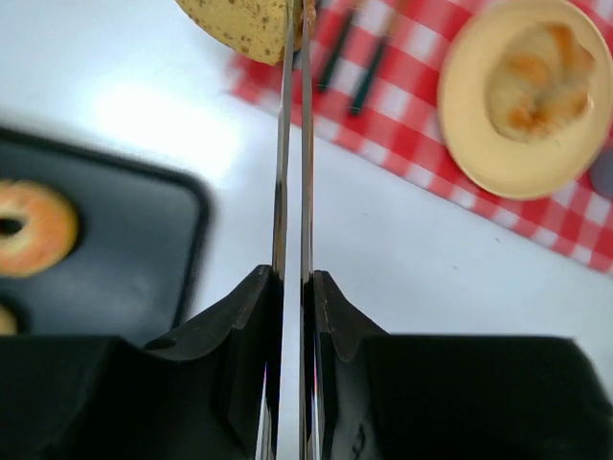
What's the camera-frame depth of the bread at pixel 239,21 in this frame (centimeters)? Approximately 19.3 centimeters.
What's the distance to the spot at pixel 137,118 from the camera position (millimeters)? It's about 350 millimeters away.
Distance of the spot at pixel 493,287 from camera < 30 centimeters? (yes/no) no
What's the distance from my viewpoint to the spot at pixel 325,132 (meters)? Close to 0.367 meters.
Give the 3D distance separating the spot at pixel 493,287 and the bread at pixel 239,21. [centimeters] 39.3 centimeters or so.
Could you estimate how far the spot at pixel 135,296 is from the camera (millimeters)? Its depth is about 377 millimeters.
